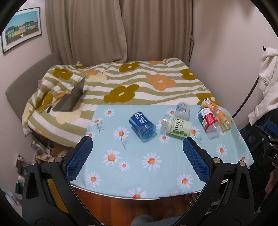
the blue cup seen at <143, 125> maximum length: 11.1 cm
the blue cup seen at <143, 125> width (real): 6.4 cm
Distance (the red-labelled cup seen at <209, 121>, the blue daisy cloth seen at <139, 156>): 30.0 cm
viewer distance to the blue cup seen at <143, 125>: 35.0 cm
